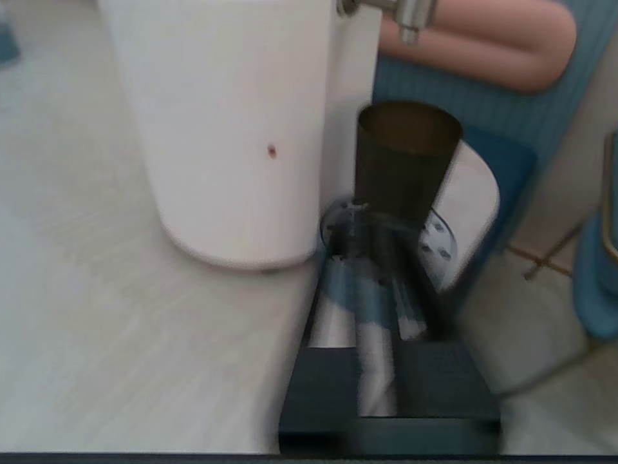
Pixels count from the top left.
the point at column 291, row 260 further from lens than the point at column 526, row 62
no
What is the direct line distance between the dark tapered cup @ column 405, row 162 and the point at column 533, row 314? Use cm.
126 cm
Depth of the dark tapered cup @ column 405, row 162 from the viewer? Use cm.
27 cm
